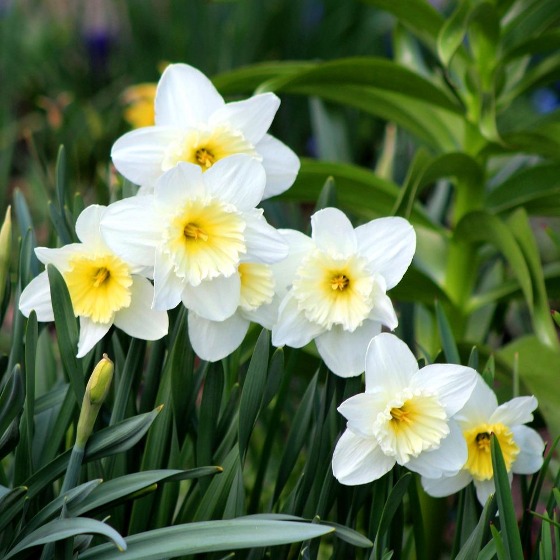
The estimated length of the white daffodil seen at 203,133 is 89 mm.
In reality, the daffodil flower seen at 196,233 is 74 mm wide.
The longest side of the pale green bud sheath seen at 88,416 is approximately 66 mm.
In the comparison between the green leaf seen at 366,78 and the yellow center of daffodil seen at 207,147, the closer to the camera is the yellow center of daffodil.
